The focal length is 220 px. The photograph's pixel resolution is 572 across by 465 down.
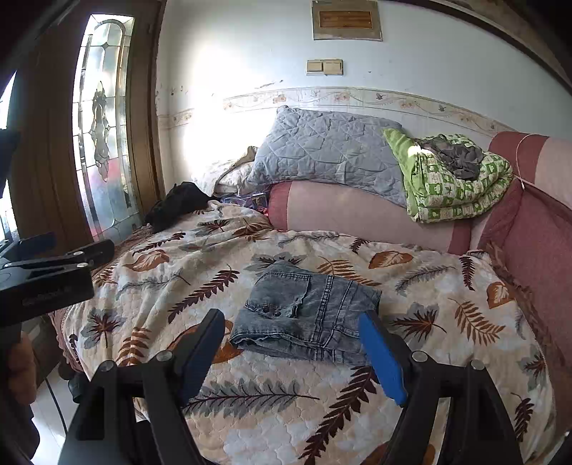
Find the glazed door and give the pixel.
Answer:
(104, 117)

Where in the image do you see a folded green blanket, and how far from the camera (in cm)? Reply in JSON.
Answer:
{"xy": [454, 190], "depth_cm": 50.6}

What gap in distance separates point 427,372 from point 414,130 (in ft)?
3.387

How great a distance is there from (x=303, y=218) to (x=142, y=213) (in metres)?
1.043

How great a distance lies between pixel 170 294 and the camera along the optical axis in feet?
1.454

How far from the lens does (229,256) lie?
24.75 inches

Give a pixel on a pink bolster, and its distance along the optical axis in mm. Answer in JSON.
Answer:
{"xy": [358, 211], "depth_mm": 728}

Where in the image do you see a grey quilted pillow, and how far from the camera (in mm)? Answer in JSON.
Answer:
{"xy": [321, 150], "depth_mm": 711}

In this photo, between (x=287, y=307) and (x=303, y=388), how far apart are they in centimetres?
15.4

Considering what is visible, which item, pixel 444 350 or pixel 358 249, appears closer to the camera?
pixel 444 350

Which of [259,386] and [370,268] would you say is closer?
[259,386]

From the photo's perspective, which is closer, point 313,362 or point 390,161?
point 313,362

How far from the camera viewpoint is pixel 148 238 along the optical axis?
72.8 cm

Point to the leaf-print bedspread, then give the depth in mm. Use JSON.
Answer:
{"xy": [447, 307], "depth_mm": 410}

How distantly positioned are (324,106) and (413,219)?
649mm

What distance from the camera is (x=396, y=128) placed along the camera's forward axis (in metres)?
0.705

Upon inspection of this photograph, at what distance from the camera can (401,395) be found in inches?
2.43

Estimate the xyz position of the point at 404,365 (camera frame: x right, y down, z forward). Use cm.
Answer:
(4.7, 4.6, 7.2)

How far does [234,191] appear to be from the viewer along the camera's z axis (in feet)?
2.848

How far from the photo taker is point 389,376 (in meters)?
0.076

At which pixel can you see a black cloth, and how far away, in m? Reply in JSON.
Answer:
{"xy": [174, 205], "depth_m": 0.829}

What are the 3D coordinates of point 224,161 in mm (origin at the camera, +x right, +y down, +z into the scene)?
(-298, -410, 905)

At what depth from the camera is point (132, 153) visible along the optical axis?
0.948 meters
